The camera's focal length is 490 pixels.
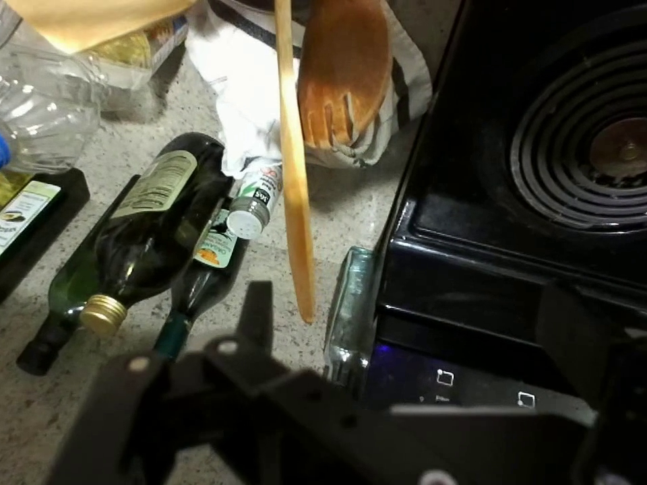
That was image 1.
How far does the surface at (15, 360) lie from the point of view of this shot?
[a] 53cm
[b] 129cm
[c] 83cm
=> a
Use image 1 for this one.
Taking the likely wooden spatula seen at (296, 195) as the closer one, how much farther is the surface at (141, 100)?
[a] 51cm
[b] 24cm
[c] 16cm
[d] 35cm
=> d
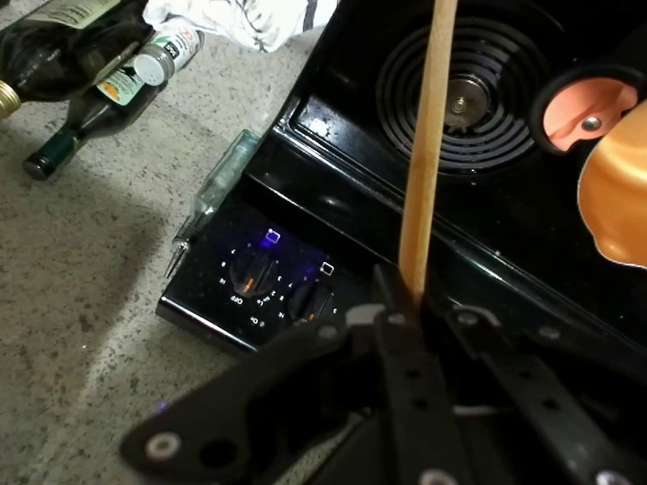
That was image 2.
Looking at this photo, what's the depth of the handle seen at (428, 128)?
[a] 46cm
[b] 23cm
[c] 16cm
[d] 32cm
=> c
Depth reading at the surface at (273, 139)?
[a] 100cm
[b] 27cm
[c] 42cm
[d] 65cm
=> d
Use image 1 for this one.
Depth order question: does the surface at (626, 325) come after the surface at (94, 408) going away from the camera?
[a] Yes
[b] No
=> a
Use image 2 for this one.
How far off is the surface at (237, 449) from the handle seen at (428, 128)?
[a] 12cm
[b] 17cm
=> a
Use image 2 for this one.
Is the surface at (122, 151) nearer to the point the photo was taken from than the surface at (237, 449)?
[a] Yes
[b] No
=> b
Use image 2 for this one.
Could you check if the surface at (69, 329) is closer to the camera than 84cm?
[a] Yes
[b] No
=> a
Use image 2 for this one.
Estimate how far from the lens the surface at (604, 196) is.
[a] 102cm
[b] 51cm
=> b
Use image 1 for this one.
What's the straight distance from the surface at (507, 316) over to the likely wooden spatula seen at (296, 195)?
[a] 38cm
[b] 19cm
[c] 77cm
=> a
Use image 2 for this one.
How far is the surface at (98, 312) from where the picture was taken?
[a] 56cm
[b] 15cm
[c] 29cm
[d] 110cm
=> a
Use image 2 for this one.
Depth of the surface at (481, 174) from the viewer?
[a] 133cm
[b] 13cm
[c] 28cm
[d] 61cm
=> d
